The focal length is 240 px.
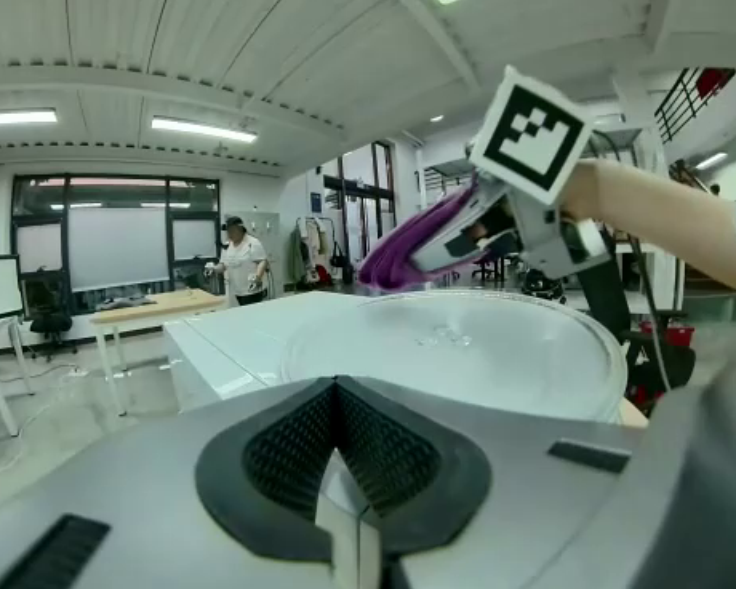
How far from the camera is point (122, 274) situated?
2.64 meters

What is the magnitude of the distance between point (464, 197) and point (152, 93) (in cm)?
280.0

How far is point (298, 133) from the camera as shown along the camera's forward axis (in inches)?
119.34

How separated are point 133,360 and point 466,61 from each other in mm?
4754

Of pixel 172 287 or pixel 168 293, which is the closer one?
pixel 168 293

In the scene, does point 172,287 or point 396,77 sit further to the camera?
point 172,287

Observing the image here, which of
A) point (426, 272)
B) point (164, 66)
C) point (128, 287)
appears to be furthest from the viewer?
point (128, 287)

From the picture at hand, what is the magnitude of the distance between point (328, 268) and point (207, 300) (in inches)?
141.07

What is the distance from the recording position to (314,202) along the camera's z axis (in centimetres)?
496.4

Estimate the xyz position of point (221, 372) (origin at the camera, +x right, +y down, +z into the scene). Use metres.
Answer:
(-0.111, 0.063, 0.164)

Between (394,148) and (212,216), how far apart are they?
445.1 centimetres

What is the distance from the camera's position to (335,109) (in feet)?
8.21

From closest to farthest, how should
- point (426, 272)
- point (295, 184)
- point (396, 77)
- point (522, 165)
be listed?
point (522, 165), point (426, 272), point (396, 77), point (295, 184)

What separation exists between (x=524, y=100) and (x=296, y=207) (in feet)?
17.20

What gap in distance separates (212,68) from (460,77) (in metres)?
2.56

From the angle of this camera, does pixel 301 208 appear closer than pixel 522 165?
No

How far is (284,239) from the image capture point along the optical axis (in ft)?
15.16

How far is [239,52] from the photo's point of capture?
4.136 ft

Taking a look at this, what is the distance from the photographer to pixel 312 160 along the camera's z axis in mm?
3792

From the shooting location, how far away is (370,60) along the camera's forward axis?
5.479 ft

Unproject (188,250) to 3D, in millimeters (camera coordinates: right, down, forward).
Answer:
(-3115, -704, 3450)

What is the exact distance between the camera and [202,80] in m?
1.46

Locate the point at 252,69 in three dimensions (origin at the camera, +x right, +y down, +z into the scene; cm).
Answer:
(-103.4, -211.0, 152.1)
